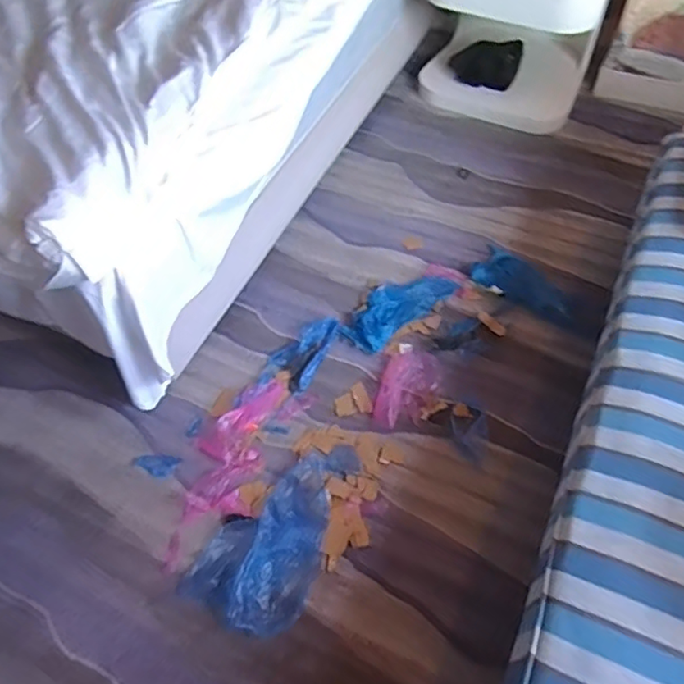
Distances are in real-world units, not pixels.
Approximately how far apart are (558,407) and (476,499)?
1.129ft

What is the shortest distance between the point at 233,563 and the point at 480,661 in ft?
1.75

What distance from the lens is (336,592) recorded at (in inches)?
47.85

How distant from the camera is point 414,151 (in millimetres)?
1946

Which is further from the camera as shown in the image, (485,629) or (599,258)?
(599,258)

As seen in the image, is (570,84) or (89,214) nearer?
(89,214)

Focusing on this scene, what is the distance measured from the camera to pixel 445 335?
1540 mm

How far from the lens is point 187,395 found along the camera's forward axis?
1.49m

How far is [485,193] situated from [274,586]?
52.71 inches

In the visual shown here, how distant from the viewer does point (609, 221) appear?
5.749 ft

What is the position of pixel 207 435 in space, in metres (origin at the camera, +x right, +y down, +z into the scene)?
(-0.329, 0.230, 1.406)

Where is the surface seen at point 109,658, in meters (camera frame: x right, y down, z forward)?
(-0.479, 0.652, 1.181)

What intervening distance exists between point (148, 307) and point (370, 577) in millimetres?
746

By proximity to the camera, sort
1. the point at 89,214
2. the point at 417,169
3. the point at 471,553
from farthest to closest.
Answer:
1. the point at 417,169
2. the point at 471,553
3. the point at 89,214

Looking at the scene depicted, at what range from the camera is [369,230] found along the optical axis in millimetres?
1778

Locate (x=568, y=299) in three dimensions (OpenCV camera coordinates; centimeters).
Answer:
(62.0, -11.5, 156.6)

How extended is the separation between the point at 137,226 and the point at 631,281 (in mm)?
1011

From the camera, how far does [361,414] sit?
1449 millimetres

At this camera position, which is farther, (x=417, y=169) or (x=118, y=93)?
(x=417, y=169)

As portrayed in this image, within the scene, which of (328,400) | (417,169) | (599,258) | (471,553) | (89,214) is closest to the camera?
(89,214)

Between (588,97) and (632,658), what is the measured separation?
184.0cm

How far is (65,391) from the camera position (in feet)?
4.92

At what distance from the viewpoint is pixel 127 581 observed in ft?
4.14
